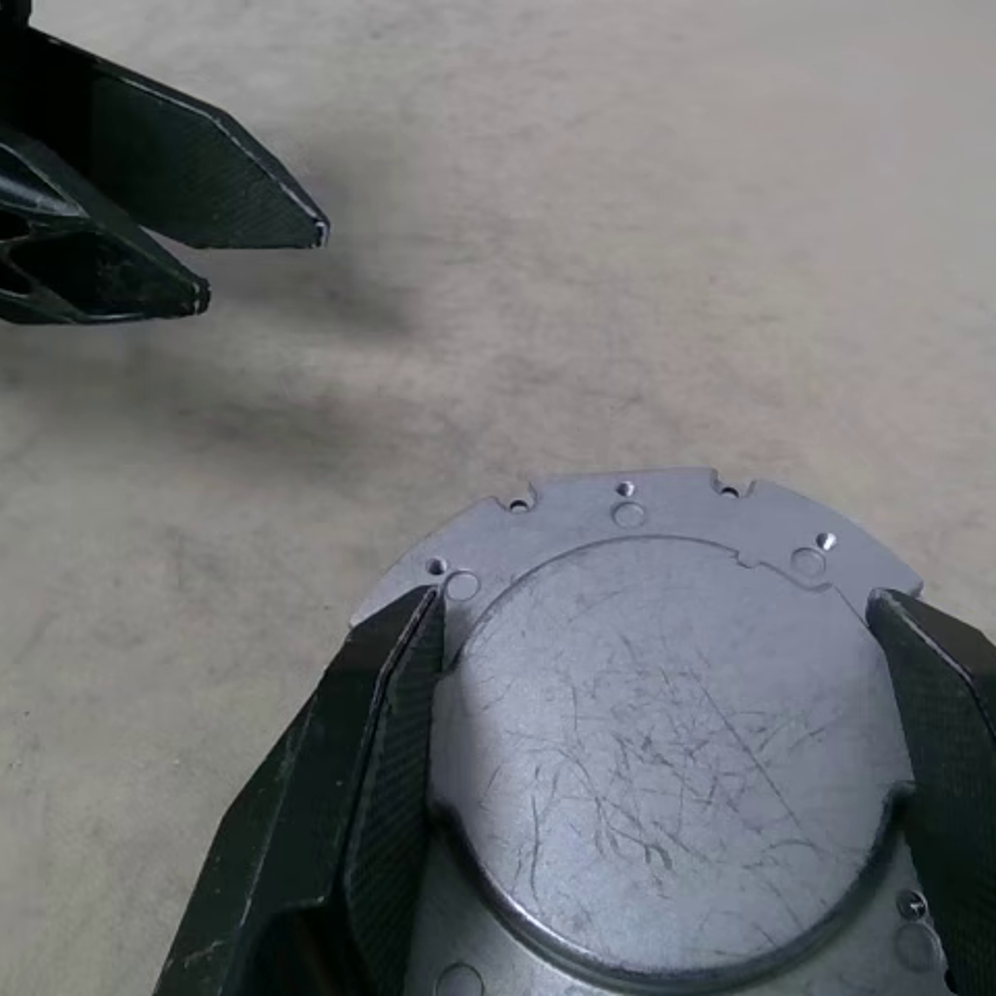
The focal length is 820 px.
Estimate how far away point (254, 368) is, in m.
0.166
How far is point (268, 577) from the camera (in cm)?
13.3
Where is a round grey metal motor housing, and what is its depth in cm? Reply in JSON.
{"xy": [671, 762], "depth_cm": 8.9}
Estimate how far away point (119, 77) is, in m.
0.149
